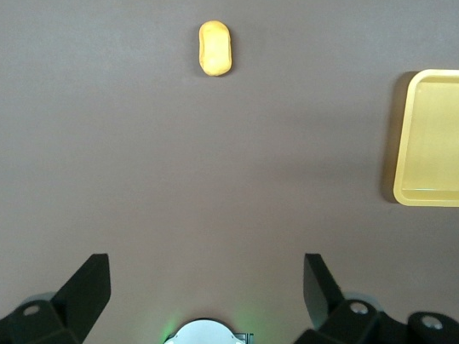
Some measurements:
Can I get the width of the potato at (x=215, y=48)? I'd say 5.7 centimetres.
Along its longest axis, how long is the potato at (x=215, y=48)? That's around 9.2 centimetres.
